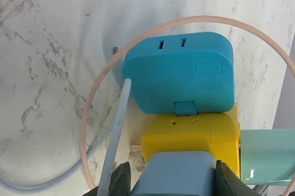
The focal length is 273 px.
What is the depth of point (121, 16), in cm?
16.0
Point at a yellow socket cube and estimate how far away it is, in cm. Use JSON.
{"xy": [188, 142], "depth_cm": 15.2}
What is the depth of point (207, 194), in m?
0.12
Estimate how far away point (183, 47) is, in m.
0.14
